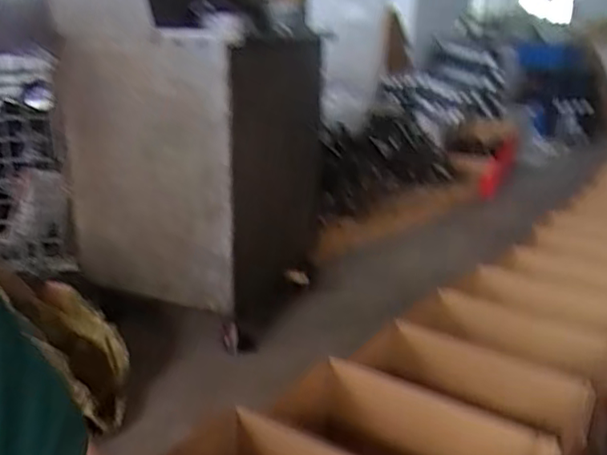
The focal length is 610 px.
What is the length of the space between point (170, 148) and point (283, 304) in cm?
48.7

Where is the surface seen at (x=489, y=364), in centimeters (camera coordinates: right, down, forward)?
(31.7, 23.3, 103.5)

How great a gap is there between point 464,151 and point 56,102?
2.016 m

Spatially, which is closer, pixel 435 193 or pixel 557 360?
pixel 557 360

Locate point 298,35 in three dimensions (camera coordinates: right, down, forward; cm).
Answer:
(-1.1, -43.1, 136.3)

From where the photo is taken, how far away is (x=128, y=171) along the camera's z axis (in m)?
1.322

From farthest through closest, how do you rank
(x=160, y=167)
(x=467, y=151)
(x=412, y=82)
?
(x=467, y=151), (x=412, y=82), (x=160, y=167)

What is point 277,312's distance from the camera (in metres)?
1.479

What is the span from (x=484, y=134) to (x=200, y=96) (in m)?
1.898

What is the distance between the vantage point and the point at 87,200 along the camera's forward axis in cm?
139.2

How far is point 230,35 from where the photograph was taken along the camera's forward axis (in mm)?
1100

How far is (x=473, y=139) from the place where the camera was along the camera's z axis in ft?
9.168

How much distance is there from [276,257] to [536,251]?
2.020 feet

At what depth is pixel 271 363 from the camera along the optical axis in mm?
1413

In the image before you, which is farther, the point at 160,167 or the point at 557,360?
the point at 160,167

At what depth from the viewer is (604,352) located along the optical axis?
1104mm

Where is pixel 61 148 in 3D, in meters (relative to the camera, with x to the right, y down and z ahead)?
(-0.547, -0.178, 1.375)

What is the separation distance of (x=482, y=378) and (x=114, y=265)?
869mm

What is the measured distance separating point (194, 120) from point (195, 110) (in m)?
0.023

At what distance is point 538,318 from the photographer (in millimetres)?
1179

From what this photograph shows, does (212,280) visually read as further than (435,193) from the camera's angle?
No

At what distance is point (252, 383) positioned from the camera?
1.432 m

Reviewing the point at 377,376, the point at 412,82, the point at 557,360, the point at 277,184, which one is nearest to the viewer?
the point at 377,376
